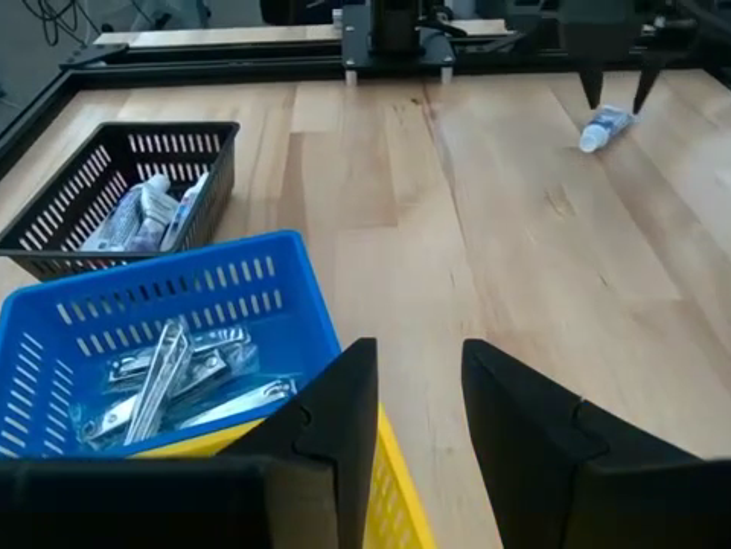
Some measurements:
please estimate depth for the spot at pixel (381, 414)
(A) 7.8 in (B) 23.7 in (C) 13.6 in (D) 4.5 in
A
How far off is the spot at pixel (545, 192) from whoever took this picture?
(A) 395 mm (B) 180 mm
A
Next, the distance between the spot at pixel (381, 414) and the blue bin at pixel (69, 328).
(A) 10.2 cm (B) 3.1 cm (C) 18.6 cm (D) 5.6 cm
C
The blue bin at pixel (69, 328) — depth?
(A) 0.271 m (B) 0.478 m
A
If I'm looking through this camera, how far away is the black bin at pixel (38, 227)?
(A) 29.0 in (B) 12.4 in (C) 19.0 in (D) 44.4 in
B
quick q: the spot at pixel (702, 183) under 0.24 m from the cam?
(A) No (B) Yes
A
